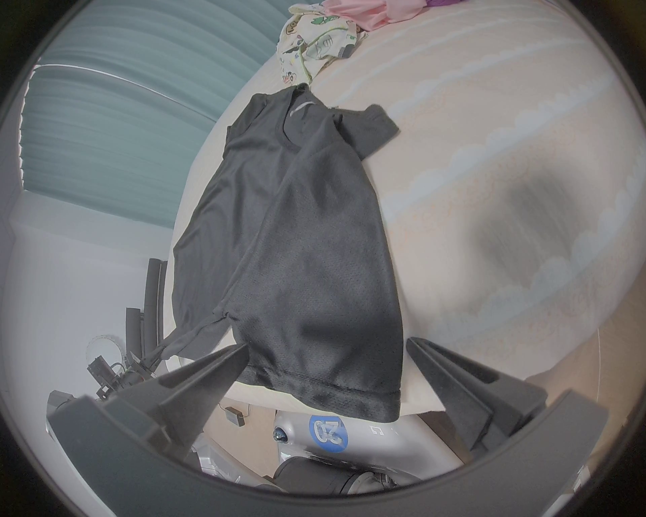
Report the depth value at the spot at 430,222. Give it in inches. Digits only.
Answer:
3.3
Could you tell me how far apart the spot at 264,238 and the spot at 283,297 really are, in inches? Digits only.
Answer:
2.0
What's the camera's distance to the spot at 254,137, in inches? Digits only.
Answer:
9.9
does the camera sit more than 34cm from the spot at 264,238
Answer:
no
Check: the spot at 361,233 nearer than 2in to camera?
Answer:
no
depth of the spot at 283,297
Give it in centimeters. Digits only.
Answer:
12.5
